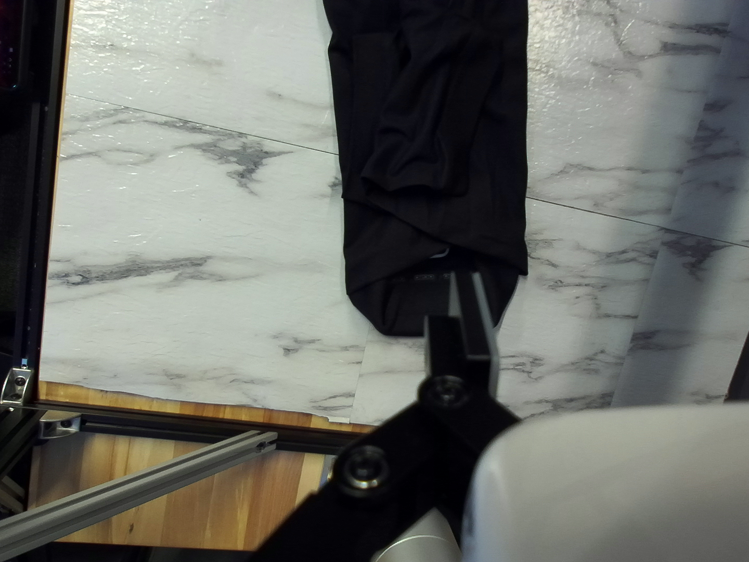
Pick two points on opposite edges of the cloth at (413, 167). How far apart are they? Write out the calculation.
Physical span ≈ 18.7 cm
Opposite edges: (340, 167), (526, 167)
Span in pixels = 526 − 340 = 186 px
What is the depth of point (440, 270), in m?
0.557
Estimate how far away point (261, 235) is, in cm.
53.4
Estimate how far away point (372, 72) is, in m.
0.500
